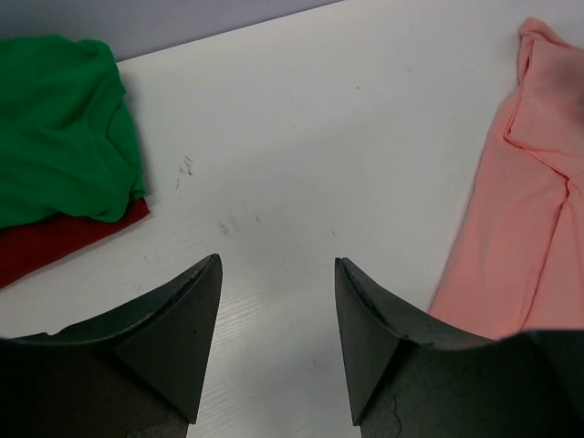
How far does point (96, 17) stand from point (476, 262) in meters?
0.503

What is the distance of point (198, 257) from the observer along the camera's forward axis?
14.97 inches

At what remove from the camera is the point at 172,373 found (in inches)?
3.60

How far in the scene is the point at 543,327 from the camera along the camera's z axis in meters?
0.385

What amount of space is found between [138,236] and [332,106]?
0.282 metres

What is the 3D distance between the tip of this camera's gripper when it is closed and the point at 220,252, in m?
0.245

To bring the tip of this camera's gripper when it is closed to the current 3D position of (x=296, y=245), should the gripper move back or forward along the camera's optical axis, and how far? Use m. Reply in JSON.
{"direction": "forward", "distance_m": 0.245}

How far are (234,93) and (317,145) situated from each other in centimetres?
12.5

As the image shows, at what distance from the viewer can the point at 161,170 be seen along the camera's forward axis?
409 millimetres

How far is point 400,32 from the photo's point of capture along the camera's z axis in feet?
1.664

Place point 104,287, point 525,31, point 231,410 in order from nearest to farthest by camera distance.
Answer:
point 231,410, point 104,287, point 525,31

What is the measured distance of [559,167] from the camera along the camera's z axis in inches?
17.51

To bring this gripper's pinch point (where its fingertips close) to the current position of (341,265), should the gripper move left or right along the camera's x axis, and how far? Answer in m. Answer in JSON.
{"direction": "right", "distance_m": 0.025}

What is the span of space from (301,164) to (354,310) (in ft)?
1.096

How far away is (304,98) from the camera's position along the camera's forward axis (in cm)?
45.7

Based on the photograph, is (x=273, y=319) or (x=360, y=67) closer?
(x=273, y=319)

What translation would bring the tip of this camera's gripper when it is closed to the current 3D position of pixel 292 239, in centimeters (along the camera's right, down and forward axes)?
(0.8, 0.2, 24.6)

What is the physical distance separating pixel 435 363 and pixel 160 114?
448 mm

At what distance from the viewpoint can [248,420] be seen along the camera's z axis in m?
0.335

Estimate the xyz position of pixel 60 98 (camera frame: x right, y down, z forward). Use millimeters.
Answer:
(-225, -121, 346)

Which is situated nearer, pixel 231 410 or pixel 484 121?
pixel 231 410

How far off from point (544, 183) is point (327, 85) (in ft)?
0.978

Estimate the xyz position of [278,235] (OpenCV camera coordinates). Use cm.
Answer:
(-1.3, 1.6, 39.6)

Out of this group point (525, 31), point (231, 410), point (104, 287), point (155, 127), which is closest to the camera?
point (231, 410)

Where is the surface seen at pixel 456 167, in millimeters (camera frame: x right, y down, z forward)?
(208, -67, 445)

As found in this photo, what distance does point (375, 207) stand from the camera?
41.7 centimetres
